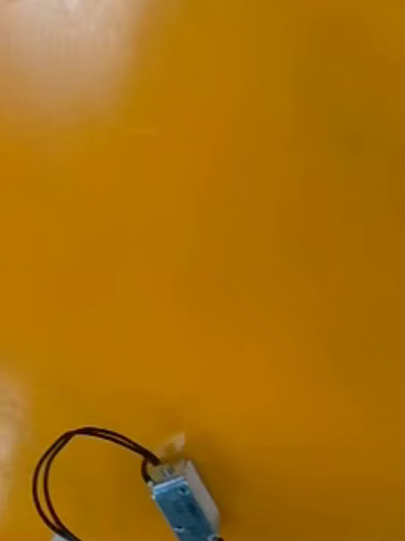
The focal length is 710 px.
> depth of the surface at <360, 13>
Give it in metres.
0.150 metres.
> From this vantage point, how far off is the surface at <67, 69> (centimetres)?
15.3 centimetres.
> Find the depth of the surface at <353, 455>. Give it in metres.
0.177 metres.
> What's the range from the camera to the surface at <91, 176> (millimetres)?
159 millimetres.
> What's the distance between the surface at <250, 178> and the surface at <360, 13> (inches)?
1.5 inches.
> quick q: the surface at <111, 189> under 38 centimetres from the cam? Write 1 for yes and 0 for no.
1
